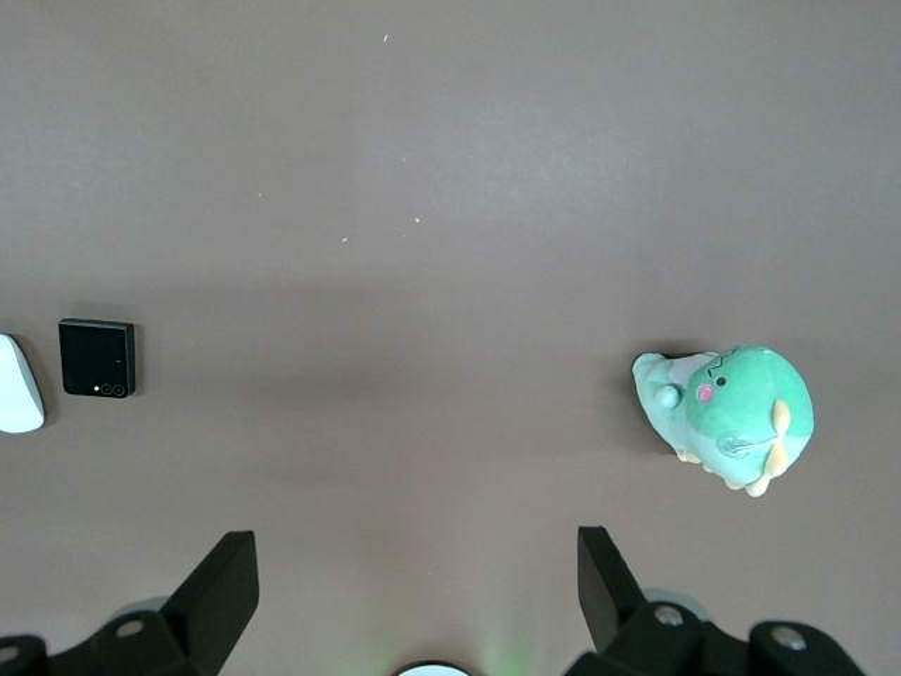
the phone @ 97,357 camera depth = 0.589 m
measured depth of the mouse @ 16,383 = 0.595 m
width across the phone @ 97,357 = 0.079 m
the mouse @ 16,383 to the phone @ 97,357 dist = 0.100 m
